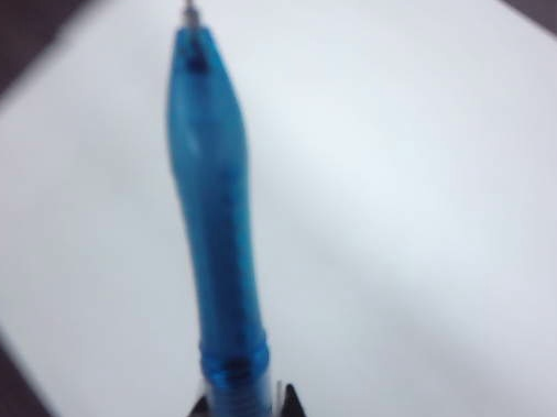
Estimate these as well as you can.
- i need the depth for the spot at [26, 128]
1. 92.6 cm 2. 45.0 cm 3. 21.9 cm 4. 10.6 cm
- 2
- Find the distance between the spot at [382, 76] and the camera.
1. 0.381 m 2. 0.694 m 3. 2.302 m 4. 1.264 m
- 1
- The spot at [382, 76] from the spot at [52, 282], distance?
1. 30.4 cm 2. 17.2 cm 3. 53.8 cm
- 1
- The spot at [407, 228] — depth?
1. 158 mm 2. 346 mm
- 2
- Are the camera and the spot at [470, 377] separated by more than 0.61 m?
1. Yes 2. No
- 2
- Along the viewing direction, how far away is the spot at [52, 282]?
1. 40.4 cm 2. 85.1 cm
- 1
